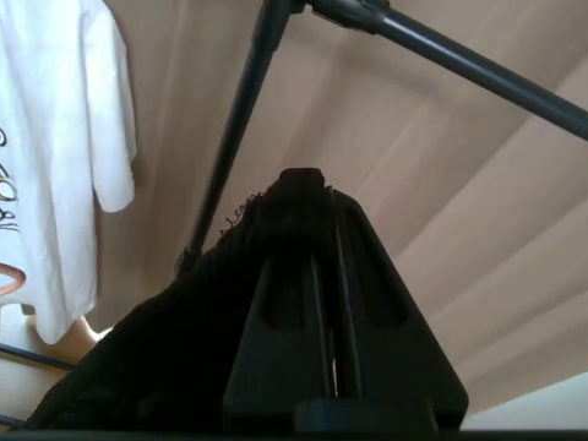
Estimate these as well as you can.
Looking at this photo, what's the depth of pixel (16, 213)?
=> 24.9 in
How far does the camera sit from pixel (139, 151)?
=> 27.9 in
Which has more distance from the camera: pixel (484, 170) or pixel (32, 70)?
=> pixel (484, 170)
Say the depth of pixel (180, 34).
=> 21.3 in
